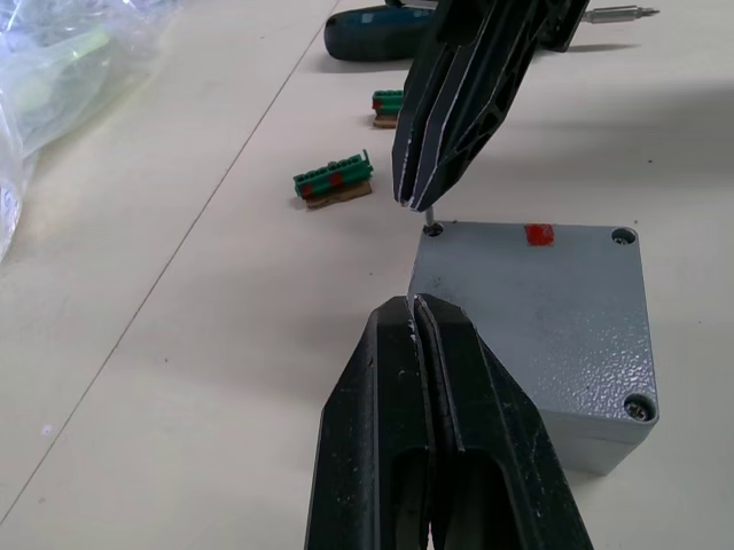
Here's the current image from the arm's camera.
depth of the surface at column 443, row 366: 6.7 centimetres
the dark blue electric screwdriver located at column 379, row 29 camera depth: 34.0 centimetres
camera-to-surface at column 611, row 250 distance: 15.1 centimetres
